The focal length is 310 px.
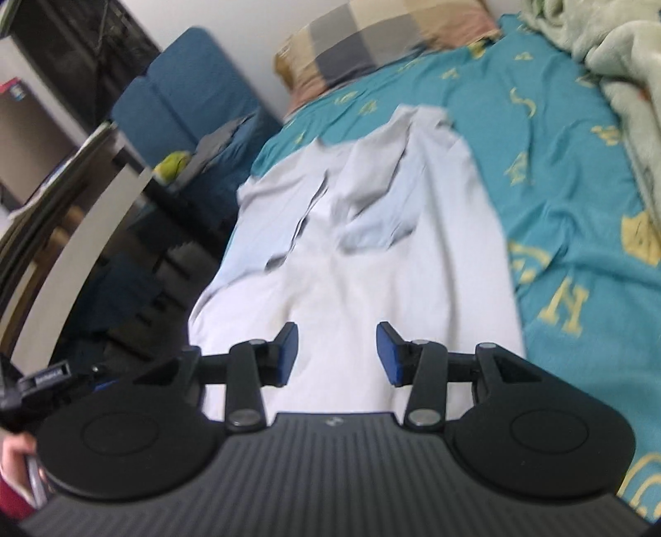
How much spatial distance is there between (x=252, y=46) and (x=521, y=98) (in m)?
1.139

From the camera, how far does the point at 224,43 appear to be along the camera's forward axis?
1049 mm

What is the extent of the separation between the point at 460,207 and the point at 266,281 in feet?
0.856

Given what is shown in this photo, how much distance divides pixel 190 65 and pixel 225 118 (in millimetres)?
324

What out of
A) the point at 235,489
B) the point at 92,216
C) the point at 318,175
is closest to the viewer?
the point at 235,489

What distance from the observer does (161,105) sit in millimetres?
1155

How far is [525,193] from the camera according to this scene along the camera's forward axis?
0.927ft

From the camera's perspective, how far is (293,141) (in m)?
0.713

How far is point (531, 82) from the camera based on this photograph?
1.343ft

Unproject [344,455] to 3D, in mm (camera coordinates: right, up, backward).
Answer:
(2, -35, -46)

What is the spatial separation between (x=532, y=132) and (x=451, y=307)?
0.316 metres

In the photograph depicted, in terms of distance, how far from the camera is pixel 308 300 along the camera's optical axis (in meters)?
0.345

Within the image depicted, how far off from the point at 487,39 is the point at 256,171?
754 millimetres

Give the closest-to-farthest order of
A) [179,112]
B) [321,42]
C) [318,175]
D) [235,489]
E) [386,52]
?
[235,489] < [318,175] < [386,52] < [321,42] < [179,112]

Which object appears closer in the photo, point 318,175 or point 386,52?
point 318,175

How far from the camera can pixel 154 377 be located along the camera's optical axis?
0.218ft

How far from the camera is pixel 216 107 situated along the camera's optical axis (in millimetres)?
1212

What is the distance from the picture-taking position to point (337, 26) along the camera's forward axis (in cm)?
80.9

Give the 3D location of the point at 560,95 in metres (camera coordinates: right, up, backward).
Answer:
(0.378, 0.270, -0.356)

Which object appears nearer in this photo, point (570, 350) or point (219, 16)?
point (570, 350)

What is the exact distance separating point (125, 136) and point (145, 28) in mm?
592

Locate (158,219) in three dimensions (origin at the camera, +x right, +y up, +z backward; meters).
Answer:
(-0.751, 0.158, -1.146)

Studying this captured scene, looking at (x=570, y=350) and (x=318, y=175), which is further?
(x=318, y=175)
